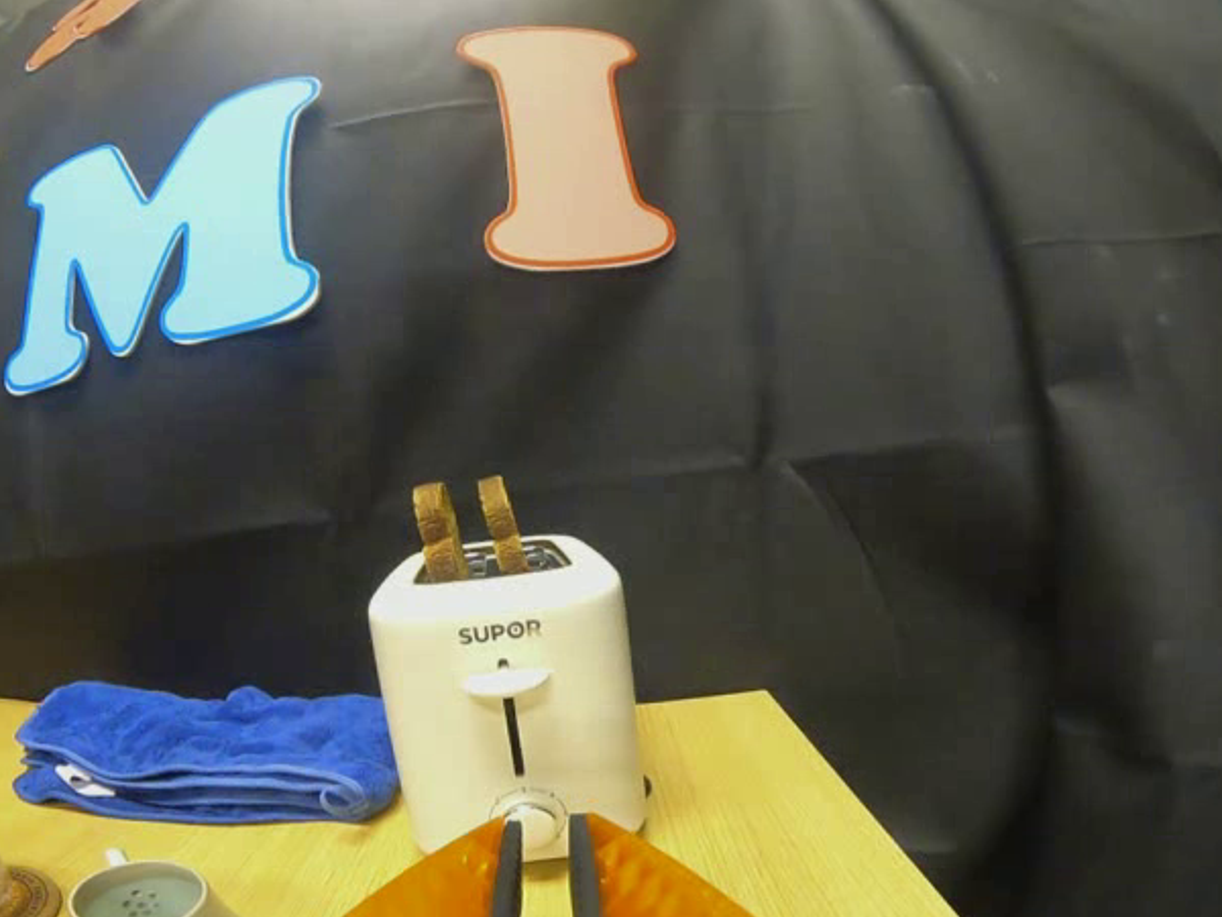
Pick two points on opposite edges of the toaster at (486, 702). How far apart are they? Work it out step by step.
True size ~ 11.4 cm
Endpoints: (388, 715), (633, 685)
Apparent size = sqrt((633 - 388)**2 + (715 - 685)**2) = 247 px
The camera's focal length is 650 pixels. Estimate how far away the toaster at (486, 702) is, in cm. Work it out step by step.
Depth = focal length * true size / apparent size = 650 * 11.4 / 247 = 30.0 cm
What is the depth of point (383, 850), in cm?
31.8
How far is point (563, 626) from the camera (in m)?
0.28
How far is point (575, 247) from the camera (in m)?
0.48
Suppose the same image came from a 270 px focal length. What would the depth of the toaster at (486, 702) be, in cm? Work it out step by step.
Depth = focal length * true size / apparent size = 270 * 11.4 / 247 = 12.5 cm
